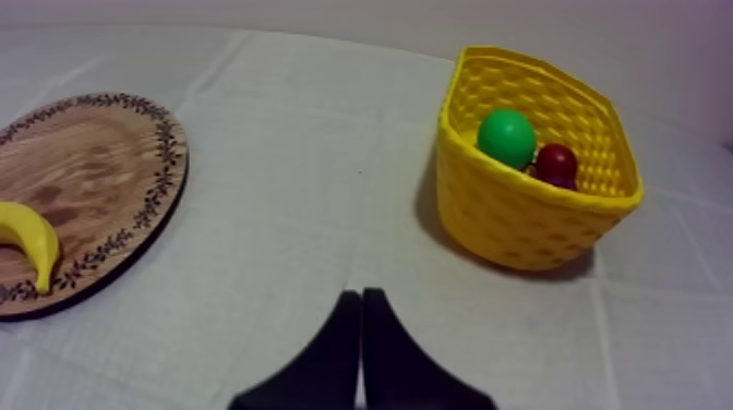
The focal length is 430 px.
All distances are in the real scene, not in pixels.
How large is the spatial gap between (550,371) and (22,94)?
0.688 metres

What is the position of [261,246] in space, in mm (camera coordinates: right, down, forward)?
(-91, 31, 321)

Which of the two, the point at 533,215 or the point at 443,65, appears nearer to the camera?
the point at 533,215

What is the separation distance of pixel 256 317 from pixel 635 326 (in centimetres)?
31.6

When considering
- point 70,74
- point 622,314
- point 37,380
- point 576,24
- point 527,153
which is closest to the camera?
point 37,380

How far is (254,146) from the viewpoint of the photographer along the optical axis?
1.316 ft

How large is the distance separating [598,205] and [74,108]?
536mm

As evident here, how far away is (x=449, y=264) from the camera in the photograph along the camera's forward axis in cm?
33.8

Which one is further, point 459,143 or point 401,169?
point 401,169

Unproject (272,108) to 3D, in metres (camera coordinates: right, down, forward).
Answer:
(-0.117, -0.108, 0.449)

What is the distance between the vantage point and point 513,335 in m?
0.298

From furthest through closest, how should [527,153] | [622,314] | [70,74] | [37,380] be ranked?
[70,74] > [527,153] > [622,314] > [37,380]

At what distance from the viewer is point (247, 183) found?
0.365 metres

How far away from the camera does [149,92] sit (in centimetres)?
44.3

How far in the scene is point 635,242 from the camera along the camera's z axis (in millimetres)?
392

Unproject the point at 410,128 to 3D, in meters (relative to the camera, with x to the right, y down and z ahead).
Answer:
(0.035, -0.086, 0.460)

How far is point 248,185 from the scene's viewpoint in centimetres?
36.3

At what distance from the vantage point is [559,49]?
57.3 cm

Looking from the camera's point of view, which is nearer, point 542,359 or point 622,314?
point 542,359

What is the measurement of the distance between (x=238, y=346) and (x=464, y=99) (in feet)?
1.057

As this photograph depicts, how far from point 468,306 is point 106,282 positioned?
27.8cm

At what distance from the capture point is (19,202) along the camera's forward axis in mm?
301

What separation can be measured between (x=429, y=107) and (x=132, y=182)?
34.0 centimetres
